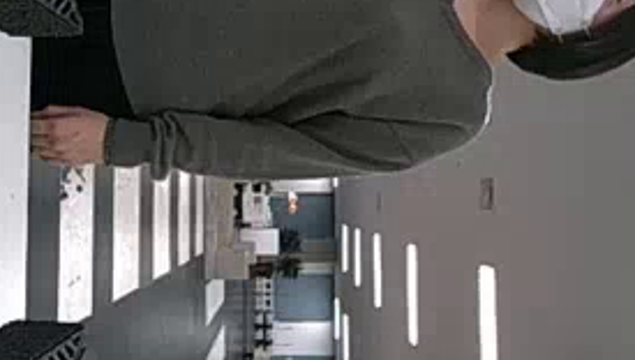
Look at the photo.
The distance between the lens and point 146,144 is 69.1 centimetres.
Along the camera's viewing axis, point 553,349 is 320.8 centimetres out.
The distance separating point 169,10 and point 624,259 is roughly 261.6 centimetres.
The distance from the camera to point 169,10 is 64.0 centimetres.
